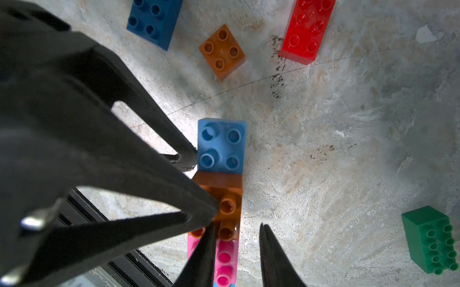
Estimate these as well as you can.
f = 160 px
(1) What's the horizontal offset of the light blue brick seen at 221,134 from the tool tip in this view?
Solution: Roughly 0.8cm left for the light blue brick seen at 221,134.
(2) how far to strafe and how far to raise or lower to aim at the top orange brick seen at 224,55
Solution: Shift it 0.9cm left and 8.8cm up.
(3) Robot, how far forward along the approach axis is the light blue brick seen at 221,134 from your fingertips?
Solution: That'd be 2.9cm.
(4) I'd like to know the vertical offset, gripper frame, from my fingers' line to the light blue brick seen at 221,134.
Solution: Move 4.7cm up.
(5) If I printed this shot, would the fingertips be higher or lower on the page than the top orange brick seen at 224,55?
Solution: In the shot, the fingertips appear lower than the top orange brick seen at 224,55.
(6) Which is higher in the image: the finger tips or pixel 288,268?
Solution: In the image, the finger tips appear higher than pixel 288,268.
